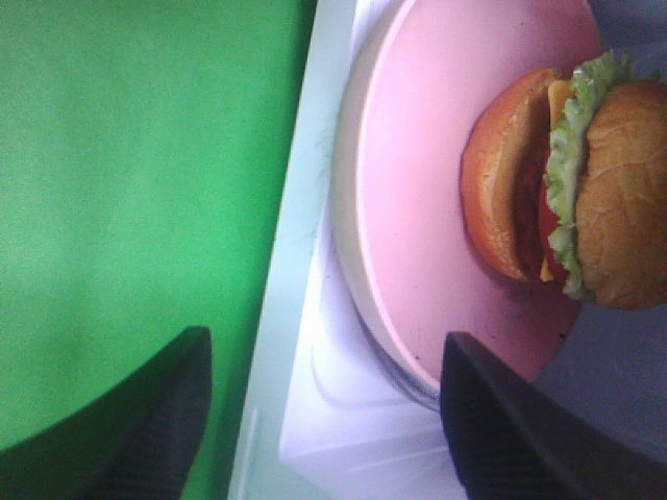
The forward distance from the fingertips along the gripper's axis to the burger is 10 centimetres.
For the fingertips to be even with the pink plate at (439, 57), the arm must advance 14 centimetres.
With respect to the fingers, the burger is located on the right.
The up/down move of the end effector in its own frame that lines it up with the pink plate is 6 centimetres up.
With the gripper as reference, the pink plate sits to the right.
